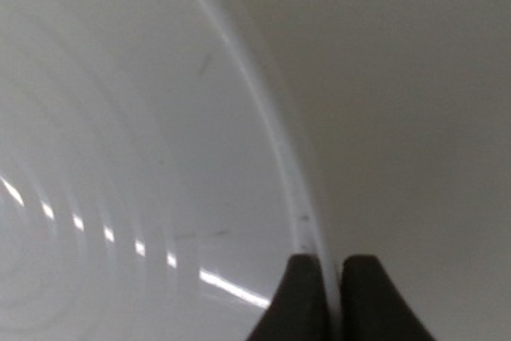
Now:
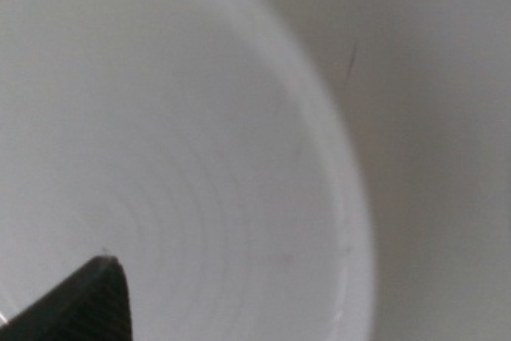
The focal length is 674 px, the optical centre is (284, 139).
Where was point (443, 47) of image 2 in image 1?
out of view
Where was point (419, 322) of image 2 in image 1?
[498, 200]
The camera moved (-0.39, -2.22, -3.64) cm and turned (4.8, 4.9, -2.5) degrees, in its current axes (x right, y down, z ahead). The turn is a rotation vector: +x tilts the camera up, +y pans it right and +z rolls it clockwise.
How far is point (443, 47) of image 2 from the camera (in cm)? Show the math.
Same point in image 1: out of view, so can't triangulate
Estimated depth ≈ 16.5 cm
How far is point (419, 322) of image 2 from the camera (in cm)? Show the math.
Same point in image 1: (498, 200)
Lens distortion: small
With the camera's turn undone = (498, 200) rotated by (-4.8, -4.9, 2.5) degrees = (434, 263)
Disparity in y = 263 − 322 = -59 px
Pixels from centre = 263 − 139 = 124 px
Depth = (focal length × move down − pixels from centre × move ahead) / disparity = (674 × (-2.22) − 124 × (-3.64)) / (-59) = (-1496.28 − (-451.36)) / (-59) = -1044.92 / (-59) = 17.7 cm
